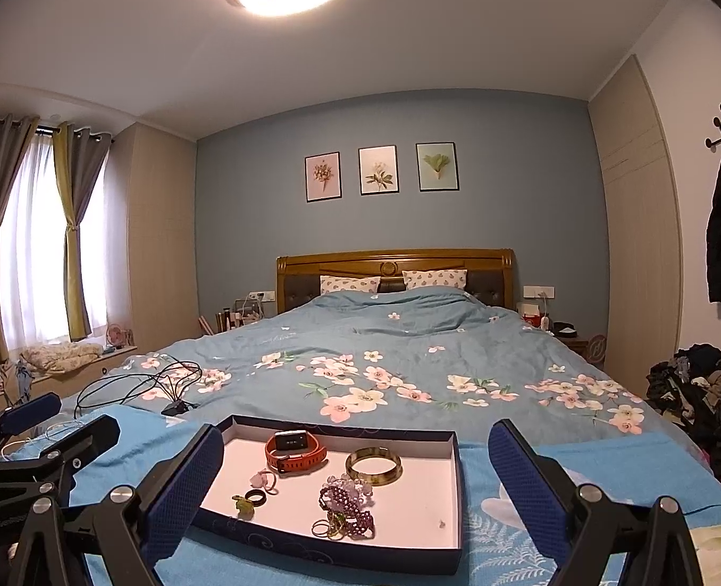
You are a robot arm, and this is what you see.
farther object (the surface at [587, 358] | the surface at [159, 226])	The surface at [159, 226].
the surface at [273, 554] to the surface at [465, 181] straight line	2.5 metres.
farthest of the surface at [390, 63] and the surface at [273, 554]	The surface at [390, 63].
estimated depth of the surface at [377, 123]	2.4 metres.
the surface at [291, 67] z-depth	1.9 metres.
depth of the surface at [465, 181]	2.3 metres.
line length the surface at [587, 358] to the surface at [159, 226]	3.7 metres.
